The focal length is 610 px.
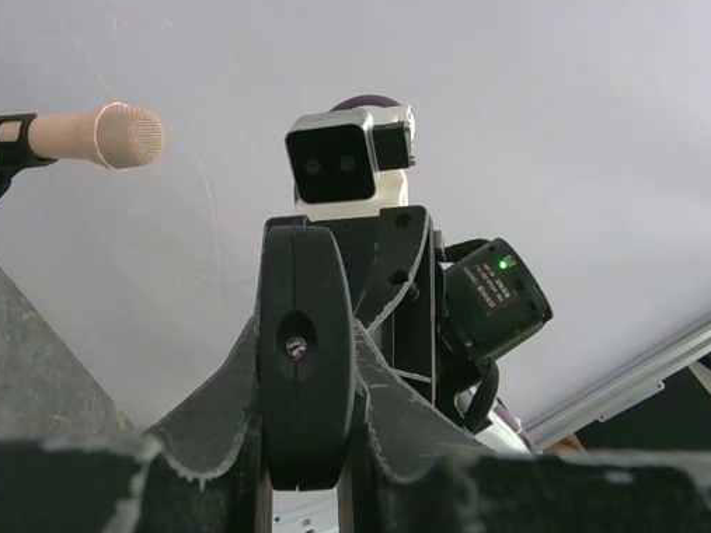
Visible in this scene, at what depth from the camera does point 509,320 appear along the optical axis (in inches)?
13.33

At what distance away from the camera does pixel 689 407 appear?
975 millimetres

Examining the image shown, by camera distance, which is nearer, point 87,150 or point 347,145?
point 347,145

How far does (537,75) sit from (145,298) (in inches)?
22.54

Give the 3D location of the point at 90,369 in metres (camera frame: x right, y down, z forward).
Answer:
(-0.347, 0.135, 0.768)

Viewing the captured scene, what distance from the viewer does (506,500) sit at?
0.036 metres

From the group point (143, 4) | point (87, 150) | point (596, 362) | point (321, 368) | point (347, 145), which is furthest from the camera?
point (596, 362)

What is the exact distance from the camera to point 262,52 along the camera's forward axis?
0.723 meters

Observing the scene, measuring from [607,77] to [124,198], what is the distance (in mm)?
621

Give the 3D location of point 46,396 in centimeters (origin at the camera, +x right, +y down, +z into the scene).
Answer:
(-35.0, 14.7, 66.2)

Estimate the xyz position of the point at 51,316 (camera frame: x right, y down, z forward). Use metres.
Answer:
(-0.394, 0.064, 0.755)

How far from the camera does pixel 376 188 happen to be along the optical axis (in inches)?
12.16

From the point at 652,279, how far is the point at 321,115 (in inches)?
26.31

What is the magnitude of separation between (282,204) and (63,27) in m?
0.340

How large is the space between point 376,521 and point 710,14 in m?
0.864

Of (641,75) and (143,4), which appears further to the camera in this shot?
(641,75)

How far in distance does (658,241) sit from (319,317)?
0.831 metres

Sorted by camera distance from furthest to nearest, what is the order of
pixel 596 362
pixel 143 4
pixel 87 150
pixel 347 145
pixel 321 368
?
pixel 596 362, pixel 143 4, pixel 87 150, pixel 347 145, pixel 321 368

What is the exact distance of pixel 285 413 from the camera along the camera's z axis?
8.2cm

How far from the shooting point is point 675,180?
31.18 inches

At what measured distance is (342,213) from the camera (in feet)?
1.016

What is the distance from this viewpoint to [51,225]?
74.7 centimetres
